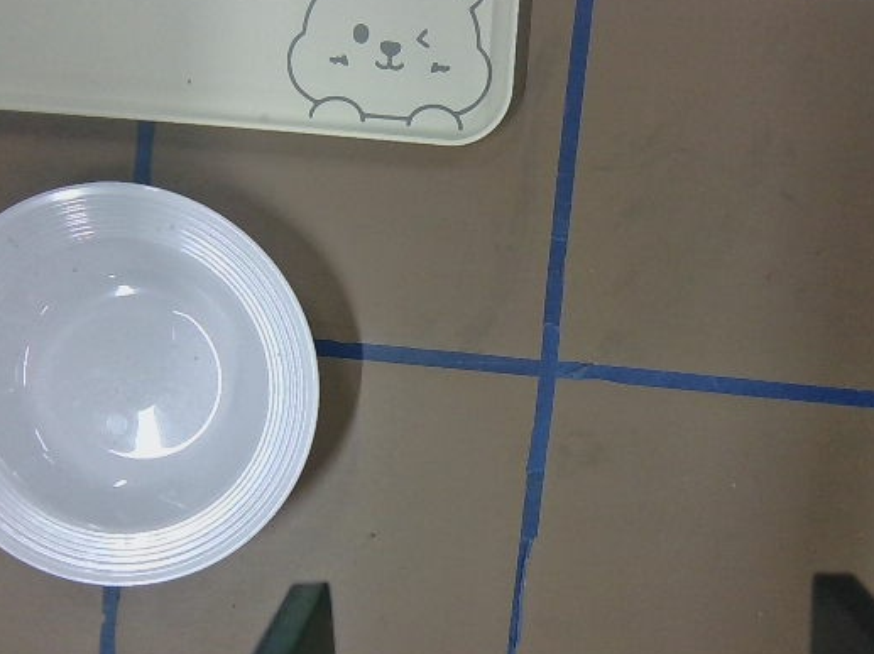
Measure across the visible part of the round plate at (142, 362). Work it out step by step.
Real size ≈ 22.2 cm
Opposite edges: (141, 186), (141, 583)
Apparent size = 583 - 186 = 397 px
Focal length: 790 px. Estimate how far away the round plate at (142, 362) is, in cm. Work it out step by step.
Distance from the camera = focal length · real size / apparent size = 790 · 22.2 / 397 = 44.2 cm
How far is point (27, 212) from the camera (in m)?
0.423
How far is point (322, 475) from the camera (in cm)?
47.0
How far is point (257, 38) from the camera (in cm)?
44.7
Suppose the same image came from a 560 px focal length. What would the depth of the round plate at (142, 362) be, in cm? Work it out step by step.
Distance from the camera = focal length · real size / apparent size = 560 · 22.2 / 397 = 31.3 cm
